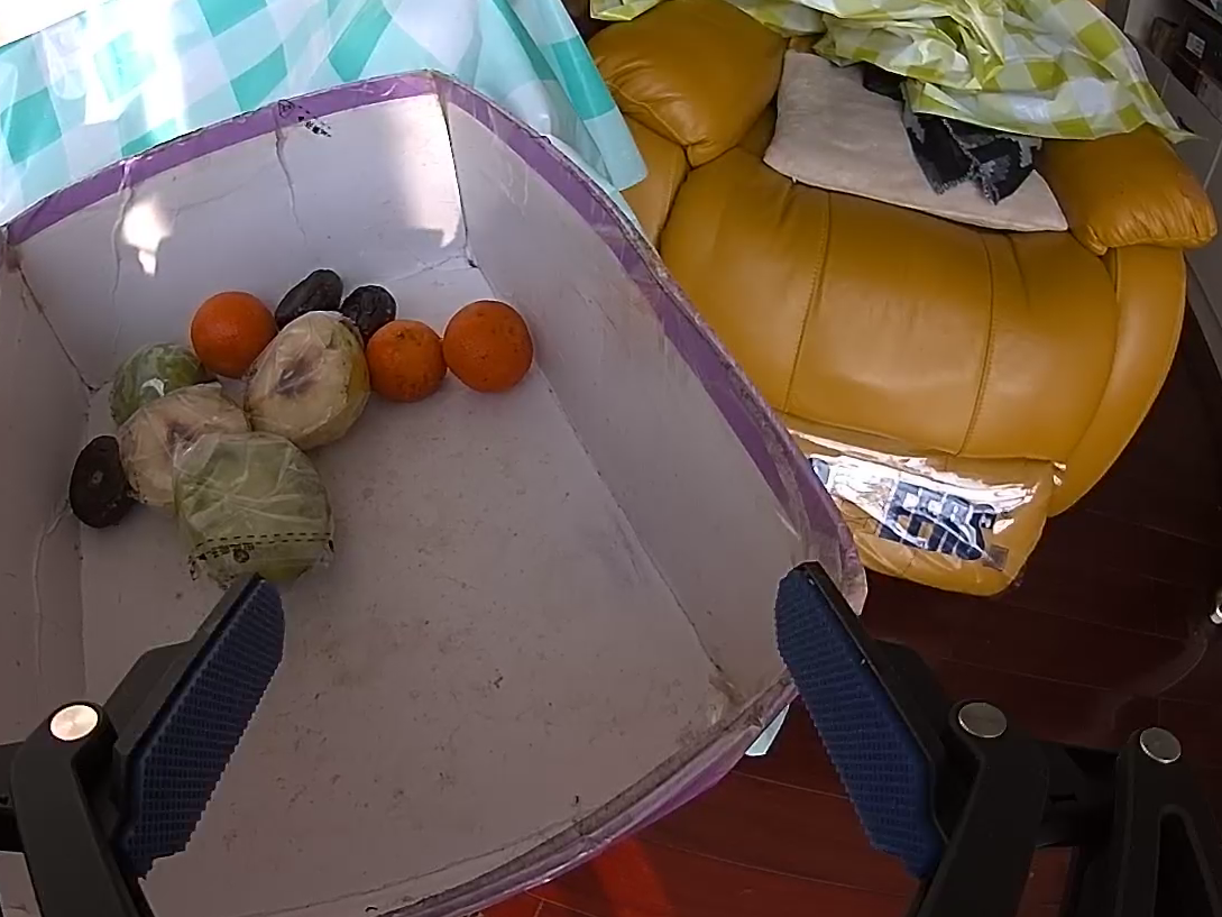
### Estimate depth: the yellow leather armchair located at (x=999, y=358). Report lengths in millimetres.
The yellow leather armchair located at (x=999, y=358) sits about 667 mm away.

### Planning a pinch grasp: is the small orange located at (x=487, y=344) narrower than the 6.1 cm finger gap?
Yes

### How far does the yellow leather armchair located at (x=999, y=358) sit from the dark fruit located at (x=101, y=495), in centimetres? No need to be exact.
It comes to 84 cm.

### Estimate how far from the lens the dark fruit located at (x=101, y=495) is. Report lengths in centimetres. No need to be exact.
Looks like 26 cm.

